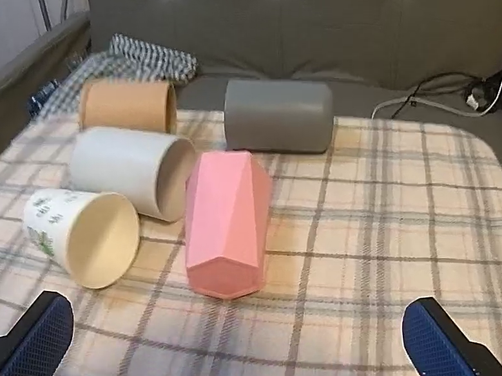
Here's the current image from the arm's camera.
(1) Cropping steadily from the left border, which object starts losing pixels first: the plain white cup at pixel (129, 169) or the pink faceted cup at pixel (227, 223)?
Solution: the plain white cup
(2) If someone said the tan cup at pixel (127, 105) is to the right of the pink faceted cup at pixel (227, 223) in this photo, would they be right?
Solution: no
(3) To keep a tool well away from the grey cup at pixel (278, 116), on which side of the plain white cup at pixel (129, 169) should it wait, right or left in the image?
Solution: left
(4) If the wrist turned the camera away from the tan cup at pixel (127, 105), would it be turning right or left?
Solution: right
